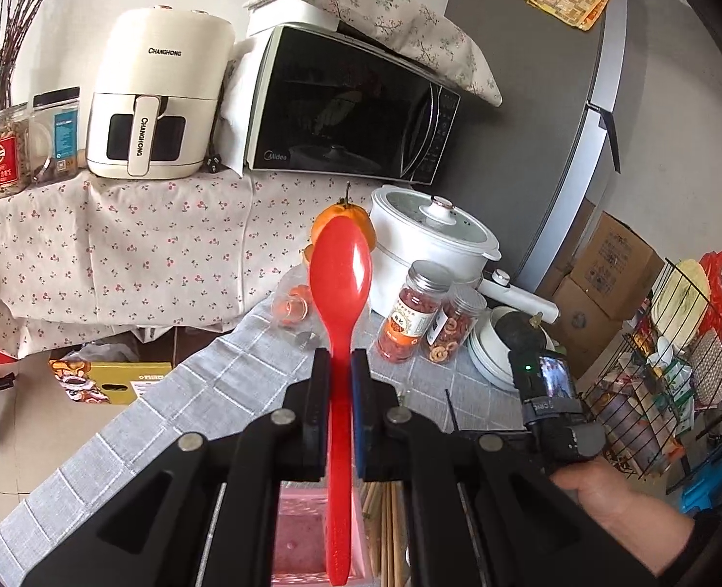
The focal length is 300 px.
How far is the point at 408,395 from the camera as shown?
38.6cm

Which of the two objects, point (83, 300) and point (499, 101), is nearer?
point (83, 300)

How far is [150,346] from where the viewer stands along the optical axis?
503 millimetres

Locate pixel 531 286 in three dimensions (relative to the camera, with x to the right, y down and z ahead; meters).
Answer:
(0.448, -0.015, 0.693)

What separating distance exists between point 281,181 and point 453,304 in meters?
0.359

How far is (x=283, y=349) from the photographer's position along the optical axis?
0.388 m

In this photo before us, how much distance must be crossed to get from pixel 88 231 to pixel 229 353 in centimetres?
31.7

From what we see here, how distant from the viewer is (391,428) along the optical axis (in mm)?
77

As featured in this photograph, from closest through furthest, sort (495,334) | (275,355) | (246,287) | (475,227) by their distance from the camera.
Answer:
(275,355) < (495,334) < (475,227) < (246,287)

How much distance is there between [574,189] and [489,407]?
21.40 inches

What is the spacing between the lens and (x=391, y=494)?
0.263m

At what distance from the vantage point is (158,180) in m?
0.380

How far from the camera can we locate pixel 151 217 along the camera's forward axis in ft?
1.251

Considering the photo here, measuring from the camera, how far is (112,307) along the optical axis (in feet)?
1.258

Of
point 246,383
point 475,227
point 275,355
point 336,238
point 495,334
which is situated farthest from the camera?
point 475,227

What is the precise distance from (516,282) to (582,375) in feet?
2.179

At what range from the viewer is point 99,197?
305 millimetres

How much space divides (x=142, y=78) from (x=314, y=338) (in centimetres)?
47.2

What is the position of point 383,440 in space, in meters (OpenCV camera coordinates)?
(0.007, 0.041, 0.076)

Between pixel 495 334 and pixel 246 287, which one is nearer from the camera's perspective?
pixel 495 334

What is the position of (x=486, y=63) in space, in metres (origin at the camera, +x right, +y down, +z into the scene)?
(0.295, -0.509, 0.480)

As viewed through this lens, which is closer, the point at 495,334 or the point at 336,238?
the point at 336,238

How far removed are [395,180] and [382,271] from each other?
281 millimetres
